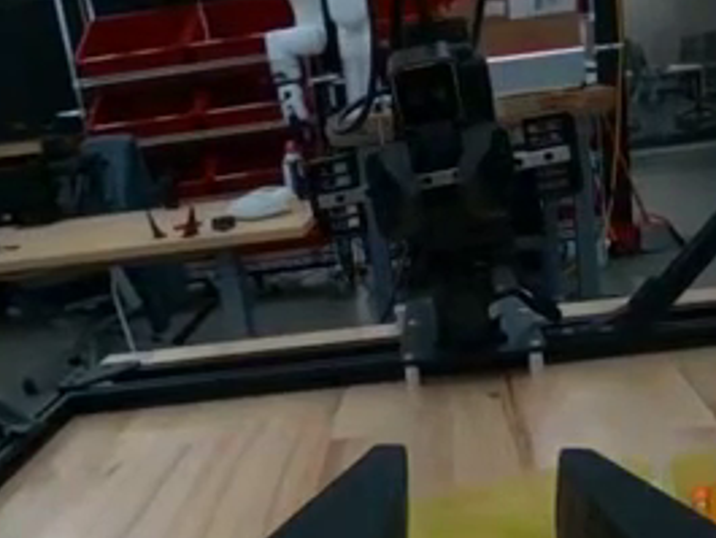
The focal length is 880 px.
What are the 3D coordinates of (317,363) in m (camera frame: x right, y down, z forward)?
(-0.036, 0.088, 0.804)

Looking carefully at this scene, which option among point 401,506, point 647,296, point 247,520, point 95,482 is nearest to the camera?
point 401,506

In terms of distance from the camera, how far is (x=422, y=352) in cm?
76.1

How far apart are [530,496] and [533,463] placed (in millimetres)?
67

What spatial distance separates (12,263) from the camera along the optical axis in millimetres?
2407

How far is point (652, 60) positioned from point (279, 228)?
3.911m

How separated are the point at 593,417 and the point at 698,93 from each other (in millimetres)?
5353

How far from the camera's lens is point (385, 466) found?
0.098 metres

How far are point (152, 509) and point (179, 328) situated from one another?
10.256 ft

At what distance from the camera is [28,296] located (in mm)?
4931

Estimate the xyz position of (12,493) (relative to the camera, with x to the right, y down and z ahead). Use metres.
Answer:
(-0.255, 0.167, 0.651)

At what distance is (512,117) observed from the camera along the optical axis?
2382 mm

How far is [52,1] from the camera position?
518.5 centimetres

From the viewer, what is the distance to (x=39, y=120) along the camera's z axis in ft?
17.232

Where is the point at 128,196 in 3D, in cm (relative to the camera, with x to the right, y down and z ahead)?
(-93.8, -29.1, 370.9)

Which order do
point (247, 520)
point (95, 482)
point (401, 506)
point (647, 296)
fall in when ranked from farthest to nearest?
point (647, 296) > point (95, 482) > point (247, 520) > point (401, 506)

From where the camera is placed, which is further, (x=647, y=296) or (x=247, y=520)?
(x=647, y=296)

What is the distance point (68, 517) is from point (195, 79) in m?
4.494

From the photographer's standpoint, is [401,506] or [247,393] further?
[247,393]

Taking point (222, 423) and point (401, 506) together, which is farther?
point (222, 423)

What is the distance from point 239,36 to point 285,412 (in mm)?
4408

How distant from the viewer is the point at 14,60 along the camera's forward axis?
5220mm

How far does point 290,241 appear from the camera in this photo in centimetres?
237.4
